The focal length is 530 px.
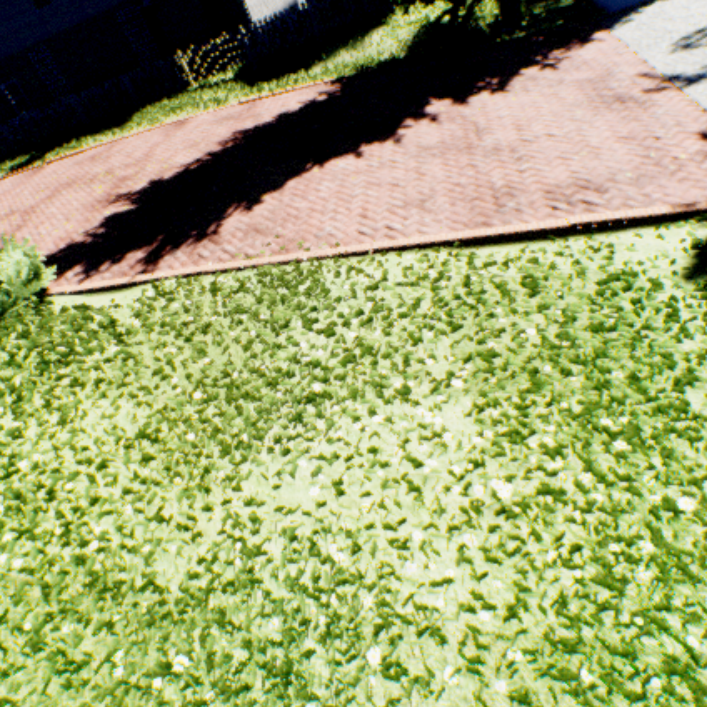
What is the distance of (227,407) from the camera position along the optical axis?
5.53 m

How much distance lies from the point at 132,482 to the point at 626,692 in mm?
3983

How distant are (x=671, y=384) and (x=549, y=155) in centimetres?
507

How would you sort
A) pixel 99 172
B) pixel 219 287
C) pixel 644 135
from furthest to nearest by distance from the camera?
pixel 99 172
pixel 644 135
pixel 219 287

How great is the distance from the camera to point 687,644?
11.4ft

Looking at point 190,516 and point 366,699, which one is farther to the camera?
point 190,516

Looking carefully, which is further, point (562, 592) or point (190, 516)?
point (190, 516)

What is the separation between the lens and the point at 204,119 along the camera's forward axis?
15250mm

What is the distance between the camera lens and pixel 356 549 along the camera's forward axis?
4.16 metres

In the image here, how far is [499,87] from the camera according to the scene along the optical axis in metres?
11.6

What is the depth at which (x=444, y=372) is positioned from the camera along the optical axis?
5421 mm

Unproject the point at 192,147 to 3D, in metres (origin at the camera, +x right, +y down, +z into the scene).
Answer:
(-4.26, -5.44, 13.19)

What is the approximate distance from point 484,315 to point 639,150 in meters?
4.52

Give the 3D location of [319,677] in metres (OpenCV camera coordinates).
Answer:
(-0.24, 2.02, 3.58)

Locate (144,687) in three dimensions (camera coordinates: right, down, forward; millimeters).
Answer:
(-1421, 2218, 3673)

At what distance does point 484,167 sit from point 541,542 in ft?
21.4

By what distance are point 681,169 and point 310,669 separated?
7.65 m

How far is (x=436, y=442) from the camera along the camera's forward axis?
4749mm

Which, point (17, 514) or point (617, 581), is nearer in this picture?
point (617, 581)

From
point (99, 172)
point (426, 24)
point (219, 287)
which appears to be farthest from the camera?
point (426, 24)

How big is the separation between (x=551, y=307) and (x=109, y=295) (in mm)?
6333

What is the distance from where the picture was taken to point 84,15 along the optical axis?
20469mm

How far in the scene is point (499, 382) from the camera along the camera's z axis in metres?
5.13
